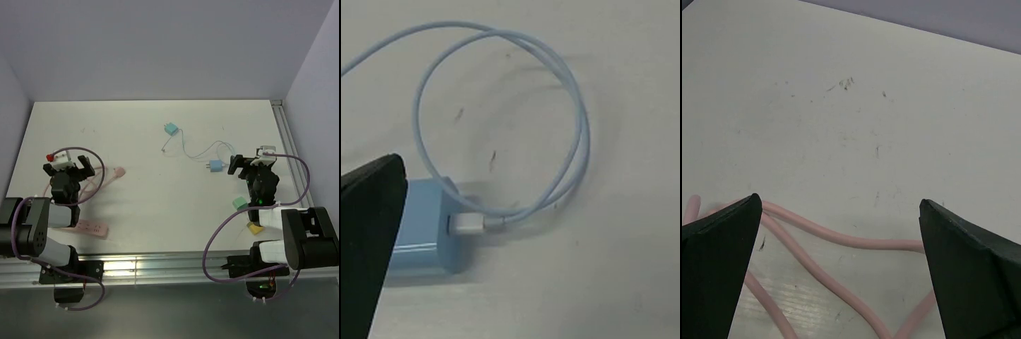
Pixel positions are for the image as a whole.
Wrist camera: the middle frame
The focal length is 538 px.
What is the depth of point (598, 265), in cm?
23.8
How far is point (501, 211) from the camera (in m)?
0.26
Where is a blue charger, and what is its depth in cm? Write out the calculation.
Location: (430, 227)
Edges: (426, 179), (426, 275)
Span in the image = 275 - 179 = 96 px
Actual span: about 4.1 cm
Distance = focal length * actual span / span in the image = 538 * 4.1 / 96 = 23.0 cm
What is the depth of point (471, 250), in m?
0.25
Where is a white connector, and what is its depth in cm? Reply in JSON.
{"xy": [468, 223], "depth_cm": 24.2}
